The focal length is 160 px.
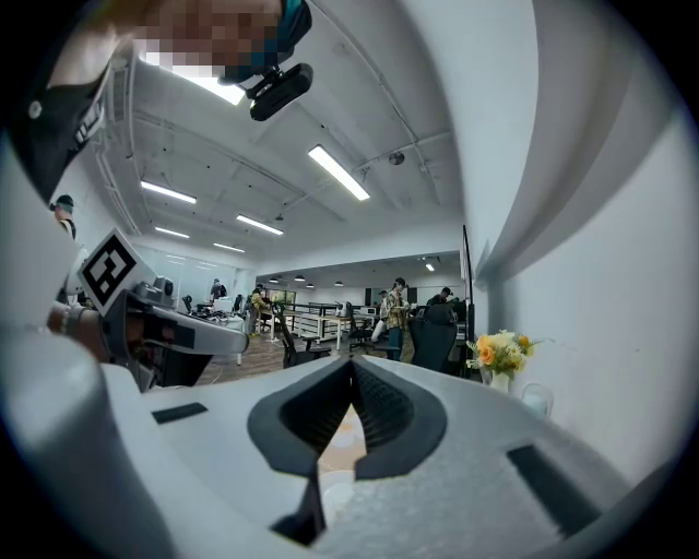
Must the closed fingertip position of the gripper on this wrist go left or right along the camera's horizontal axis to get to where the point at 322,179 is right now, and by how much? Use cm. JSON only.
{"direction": "left", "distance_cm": 51.8}

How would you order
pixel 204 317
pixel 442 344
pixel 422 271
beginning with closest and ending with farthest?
pixel 442 344, pixel 204 317, pixel 422 271

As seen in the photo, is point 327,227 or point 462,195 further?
point 327,227

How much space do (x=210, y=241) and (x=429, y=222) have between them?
6470mm

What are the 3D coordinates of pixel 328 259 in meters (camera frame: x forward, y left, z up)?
(4.165, 0.583, 0.371)

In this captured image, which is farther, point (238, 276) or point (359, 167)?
point (238, 276)

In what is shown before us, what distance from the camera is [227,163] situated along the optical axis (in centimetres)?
228.7

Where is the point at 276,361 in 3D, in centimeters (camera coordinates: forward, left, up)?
(257.4, 131.5, -156.8)

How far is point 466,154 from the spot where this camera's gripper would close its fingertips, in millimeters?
1637

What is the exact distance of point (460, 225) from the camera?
101.17 inches

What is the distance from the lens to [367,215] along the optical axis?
3729 millimetres

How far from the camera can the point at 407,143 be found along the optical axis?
1.71 metres

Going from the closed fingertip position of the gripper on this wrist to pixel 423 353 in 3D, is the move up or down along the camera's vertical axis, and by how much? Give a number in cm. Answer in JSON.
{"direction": "down", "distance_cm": 63.7}

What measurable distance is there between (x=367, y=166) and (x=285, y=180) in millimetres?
1726

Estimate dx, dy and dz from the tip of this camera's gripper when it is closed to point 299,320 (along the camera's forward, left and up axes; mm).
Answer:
(4408, 1463, -1289)

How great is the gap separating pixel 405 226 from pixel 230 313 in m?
3.54

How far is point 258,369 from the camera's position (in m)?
2.14

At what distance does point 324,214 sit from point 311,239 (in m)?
0.98

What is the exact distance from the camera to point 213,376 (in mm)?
1606

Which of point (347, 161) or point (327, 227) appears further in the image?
point (327, 227)

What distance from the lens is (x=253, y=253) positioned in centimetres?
516.9

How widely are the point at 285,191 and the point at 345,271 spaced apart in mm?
2578

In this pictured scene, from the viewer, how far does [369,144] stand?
71.97 inches

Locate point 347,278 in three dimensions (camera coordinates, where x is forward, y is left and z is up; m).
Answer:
(4.636, 0.089, -0.146)

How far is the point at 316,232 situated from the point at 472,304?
14.080 feet

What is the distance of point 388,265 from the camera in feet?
14.71

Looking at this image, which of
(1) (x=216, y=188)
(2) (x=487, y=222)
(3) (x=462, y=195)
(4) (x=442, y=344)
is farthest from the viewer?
(1) (x=216, y=188)
